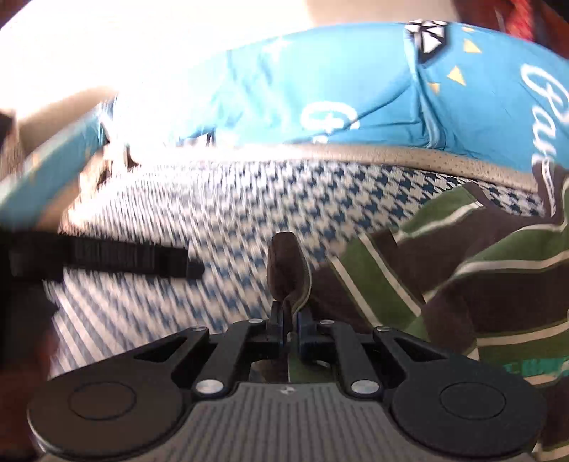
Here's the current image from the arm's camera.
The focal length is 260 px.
(1) Along the viewing direction, how far away is the point at column 435, row 253 (cm)?
Solution: Maybe 17.6 centimetres.
(2) Can you tell me whether the point at column 423, row 168 or the point at column 394, row 282 is closer to the camera?
Solution: It's the point at column 394, row 282.
(3) From this vantage point, how far off is the point at column 423, row 199 (cm)?
Solution: About 21.9 centimetres.
